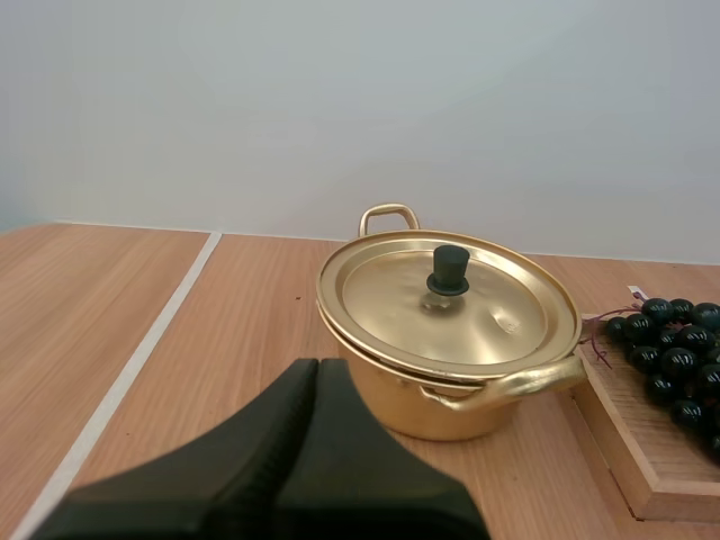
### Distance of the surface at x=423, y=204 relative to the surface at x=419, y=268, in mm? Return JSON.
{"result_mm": 176}

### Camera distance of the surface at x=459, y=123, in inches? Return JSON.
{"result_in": 16.9}

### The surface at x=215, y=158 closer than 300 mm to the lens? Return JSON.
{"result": false}

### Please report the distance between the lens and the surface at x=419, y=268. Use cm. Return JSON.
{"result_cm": 31.3}

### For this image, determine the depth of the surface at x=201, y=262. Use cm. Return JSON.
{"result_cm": 43.4}

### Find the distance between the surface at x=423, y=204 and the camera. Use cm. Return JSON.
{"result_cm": 47.3}

